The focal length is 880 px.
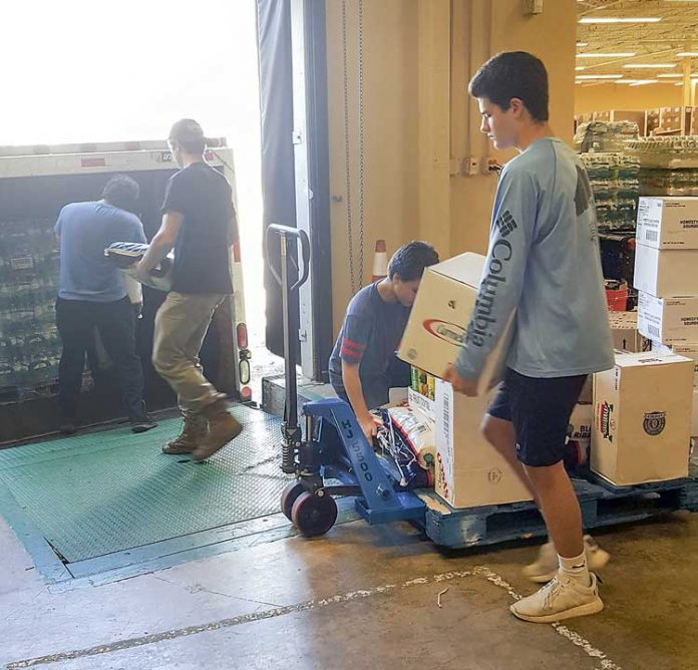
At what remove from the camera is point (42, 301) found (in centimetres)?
546

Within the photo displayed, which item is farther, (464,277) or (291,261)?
(291,261)

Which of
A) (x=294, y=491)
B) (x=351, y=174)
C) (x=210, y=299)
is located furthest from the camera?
(x=351, y=174)

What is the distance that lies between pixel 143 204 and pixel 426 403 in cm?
293

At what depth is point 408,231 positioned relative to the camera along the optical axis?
17.9ft

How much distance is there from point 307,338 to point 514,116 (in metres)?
2.94

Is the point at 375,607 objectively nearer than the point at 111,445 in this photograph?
Yes

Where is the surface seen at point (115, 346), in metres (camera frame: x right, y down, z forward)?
(-1.41, 0.07, 5.32)

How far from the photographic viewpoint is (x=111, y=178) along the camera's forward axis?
548cm

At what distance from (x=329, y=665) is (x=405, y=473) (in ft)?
3.30

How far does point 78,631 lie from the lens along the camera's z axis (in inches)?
113

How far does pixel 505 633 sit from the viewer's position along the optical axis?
272cm

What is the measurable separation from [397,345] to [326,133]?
1879mm

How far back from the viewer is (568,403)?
267 cm

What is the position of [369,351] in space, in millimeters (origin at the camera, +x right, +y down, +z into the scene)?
(88, 71, 3752)

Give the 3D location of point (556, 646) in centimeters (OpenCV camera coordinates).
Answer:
(62, 93, 263)

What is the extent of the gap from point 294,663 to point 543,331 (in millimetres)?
1231

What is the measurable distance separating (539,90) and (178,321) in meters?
2.36

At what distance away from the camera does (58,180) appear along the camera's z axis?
5.44 m

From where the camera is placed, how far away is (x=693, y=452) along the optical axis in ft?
13.8

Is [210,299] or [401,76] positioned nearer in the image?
[210,299]

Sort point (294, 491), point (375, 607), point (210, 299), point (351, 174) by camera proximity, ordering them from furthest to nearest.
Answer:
point (351, 174), point (210, 299), point (294, 491), point (375, 607)

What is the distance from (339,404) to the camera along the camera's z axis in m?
3.43
